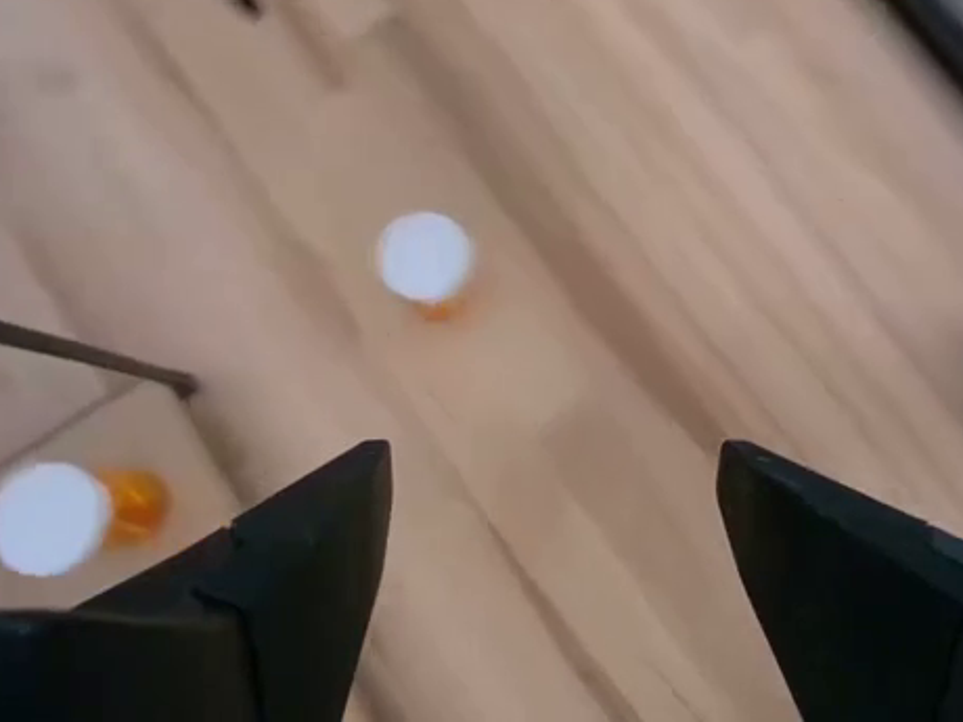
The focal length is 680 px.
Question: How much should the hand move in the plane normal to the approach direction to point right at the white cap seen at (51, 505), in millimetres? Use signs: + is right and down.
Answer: -192, 99

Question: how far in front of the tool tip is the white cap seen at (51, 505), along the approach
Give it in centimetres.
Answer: 14

